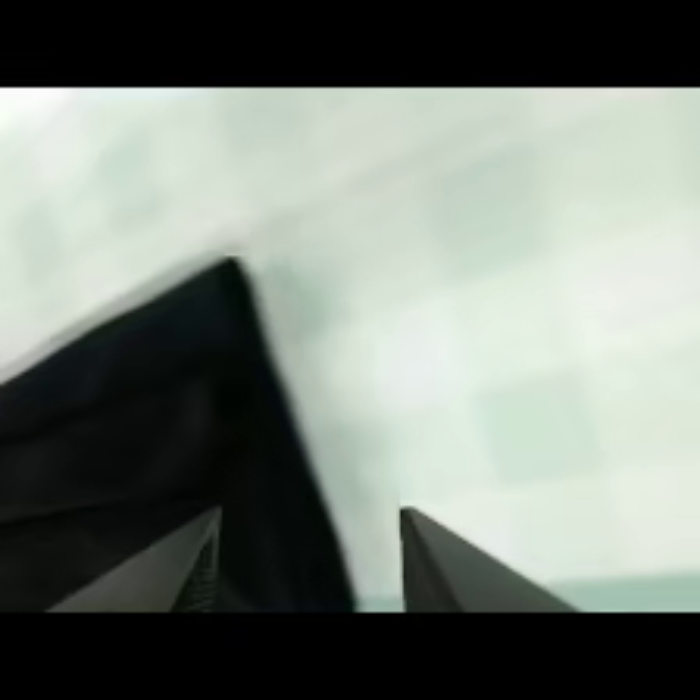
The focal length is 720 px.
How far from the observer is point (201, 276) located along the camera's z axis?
32.7cm

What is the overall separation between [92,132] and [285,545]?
0.216m

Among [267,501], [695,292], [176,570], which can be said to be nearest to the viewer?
[176,570]

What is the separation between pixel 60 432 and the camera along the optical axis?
40.5cm

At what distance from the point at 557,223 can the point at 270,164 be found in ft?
0.382

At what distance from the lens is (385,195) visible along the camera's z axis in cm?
26.5

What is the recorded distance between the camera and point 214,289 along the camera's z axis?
0.325m

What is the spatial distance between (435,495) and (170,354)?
5.75 inches

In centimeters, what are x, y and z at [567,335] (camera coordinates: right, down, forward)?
(8.9, -1.8, 24.3)

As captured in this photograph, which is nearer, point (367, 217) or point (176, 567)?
point (176, 567)

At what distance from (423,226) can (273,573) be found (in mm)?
186

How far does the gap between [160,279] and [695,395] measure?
231 millimetres

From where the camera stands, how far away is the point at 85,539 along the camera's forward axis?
0.421 m

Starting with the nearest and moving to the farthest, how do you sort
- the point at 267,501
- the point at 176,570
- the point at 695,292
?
the point at 176,570
the point at 695,292
the point at 267,501

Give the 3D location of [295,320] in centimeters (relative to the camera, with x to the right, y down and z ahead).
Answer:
(-0.4, -2.9, 30.5)

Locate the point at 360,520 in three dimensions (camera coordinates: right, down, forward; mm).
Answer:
(25, 58, 316)

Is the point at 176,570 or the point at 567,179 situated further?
the point at 567,179

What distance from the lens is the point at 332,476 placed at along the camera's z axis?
318 millimetres

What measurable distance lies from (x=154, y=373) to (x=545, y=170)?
0.683 feet

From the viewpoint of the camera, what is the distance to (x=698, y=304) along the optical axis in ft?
0.718

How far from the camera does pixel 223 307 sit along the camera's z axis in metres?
0.325

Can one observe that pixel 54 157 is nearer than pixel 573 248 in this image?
No

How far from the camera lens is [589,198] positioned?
8.93 inches
